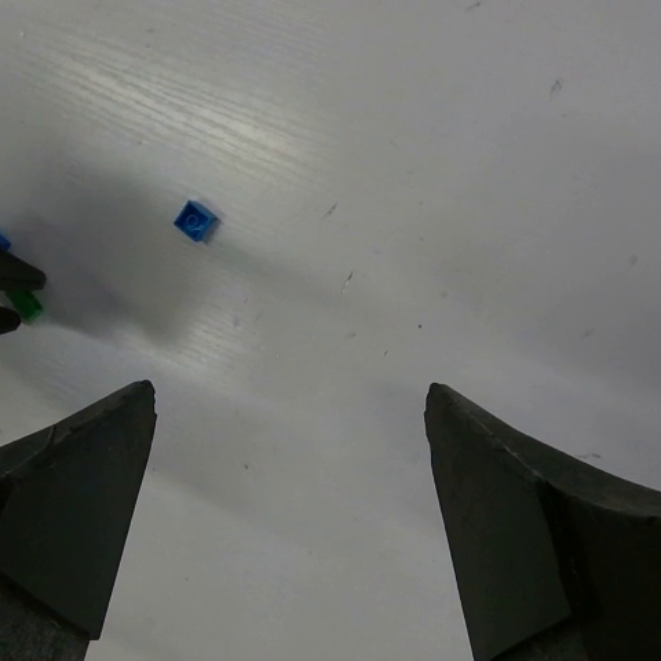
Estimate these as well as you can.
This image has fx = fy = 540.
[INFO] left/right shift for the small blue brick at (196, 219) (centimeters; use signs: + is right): -5.4
